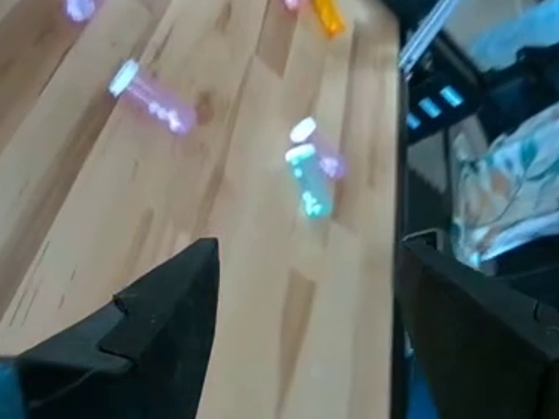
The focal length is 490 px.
Would a robot that believes the pink-purple bottle at (305,135) is further right than the pink bottle at (132,84) in this view be mistaken?
No.

If the camera photo were rotated 180 degrees, which side of the pink-purple bottle at (305,135) would the pink bottle at (132,84) appear on: right or left?
Right.

